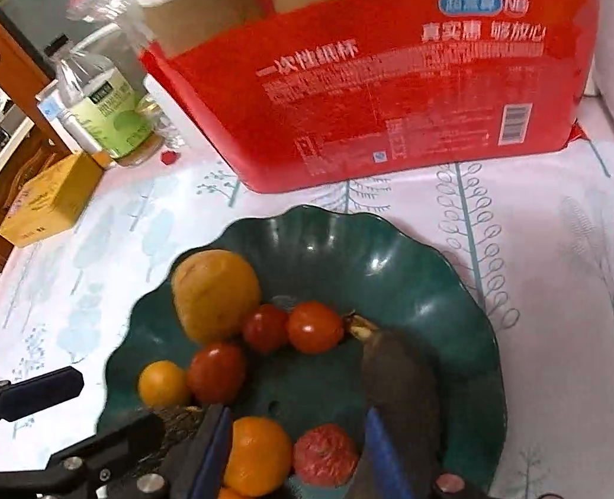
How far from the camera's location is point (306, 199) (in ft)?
0.900

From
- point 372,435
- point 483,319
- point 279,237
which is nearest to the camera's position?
point 372,435

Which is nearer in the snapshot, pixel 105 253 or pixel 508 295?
pixel 508 295

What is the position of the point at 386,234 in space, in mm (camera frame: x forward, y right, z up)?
(203, 45, 9)

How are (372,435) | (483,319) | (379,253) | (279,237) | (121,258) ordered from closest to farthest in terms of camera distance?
(372,435) < (483,319) < (379,253) < (279,237) < (121,258)

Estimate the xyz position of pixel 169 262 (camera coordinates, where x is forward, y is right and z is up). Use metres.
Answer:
(0.285, -0.114, -0.008)

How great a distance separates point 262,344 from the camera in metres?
0.189

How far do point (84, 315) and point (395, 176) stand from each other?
0.965 feet

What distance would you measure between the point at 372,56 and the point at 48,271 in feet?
1.351

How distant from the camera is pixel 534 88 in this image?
0.179 meters

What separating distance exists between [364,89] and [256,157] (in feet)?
0.299

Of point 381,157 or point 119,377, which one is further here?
point 381,157

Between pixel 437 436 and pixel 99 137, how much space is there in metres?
0.432

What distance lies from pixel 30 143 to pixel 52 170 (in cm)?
102.5

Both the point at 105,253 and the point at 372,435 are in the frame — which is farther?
the point at 105,253

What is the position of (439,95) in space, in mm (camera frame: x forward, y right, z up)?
(194, 78, 96)

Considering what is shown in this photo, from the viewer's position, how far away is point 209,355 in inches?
7.28

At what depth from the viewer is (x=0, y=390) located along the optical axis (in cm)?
12.3

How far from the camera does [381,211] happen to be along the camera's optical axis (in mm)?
246

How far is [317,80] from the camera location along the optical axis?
187 mm

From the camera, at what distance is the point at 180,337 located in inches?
8.82

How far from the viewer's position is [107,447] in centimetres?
10.3

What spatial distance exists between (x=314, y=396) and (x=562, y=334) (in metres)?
0.145
